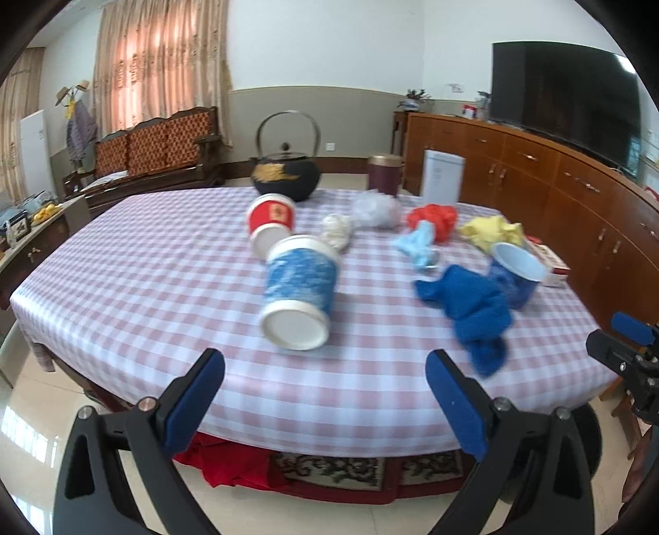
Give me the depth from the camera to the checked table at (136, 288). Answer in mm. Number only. 262
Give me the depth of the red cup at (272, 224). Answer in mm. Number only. 289
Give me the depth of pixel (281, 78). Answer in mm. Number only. 1877
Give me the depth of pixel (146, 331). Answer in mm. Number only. 208
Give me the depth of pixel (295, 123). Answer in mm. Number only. 2197
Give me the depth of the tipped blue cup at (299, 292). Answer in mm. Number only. 183
